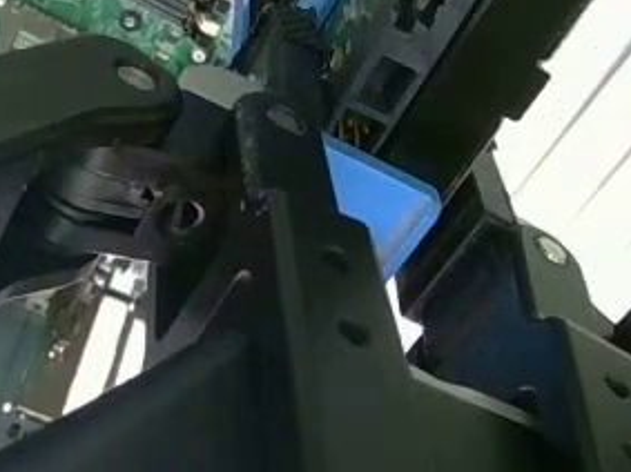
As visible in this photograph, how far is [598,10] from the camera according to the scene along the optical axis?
0.450m

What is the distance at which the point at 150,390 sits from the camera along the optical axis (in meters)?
0.075

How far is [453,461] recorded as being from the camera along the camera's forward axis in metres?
0.083

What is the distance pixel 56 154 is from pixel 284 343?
3.8 cm

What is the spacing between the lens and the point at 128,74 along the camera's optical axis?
109mm

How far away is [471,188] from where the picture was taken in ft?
0.441

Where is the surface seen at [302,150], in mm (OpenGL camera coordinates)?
(-2, 11, -109)

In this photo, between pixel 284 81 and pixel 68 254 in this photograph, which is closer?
pixel 68 254

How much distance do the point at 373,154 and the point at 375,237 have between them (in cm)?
1.2

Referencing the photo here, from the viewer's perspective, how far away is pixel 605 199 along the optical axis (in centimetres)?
51.5

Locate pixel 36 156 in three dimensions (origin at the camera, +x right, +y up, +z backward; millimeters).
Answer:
(-30, 8, -93)

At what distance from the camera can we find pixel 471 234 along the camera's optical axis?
0.429ft

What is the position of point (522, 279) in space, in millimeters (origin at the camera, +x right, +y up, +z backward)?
(27, -5, -117)

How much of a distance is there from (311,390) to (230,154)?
0.048m

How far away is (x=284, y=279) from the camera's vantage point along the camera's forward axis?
3.27 inches

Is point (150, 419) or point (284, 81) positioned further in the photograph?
point (284, 81)

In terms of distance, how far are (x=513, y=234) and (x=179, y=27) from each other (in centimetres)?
34.4

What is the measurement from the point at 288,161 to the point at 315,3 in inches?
2.09

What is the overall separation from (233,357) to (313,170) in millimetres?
30

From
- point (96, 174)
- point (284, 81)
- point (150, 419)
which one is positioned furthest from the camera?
point (284, 81)

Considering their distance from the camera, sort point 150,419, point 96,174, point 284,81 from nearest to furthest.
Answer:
point 150,419 < point 96,174 < point 284,81

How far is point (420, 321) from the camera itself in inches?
5.37
